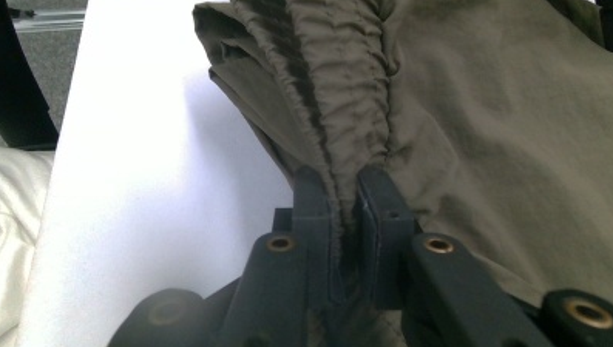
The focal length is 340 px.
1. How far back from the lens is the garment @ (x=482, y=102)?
Approximately 18.1 centimetres
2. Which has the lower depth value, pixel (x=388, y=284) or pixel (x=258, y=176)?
Pixel (x=388, y=284)
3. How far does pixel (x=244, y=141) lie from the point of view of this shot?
Approximately 16.0 centimetres
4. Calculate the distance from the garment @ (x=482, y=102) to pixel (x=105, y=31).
Approximately 20.8 centimetres
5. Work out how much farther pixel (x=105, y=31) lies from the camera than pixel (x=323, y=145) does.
Approximately 8.0 centimetres
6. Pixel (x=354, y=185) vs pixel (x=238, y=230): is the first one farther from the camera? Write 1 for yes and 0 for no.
0
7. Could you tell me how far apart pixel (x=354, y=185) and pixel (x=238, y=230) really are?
Approximately 6.2 centimetres
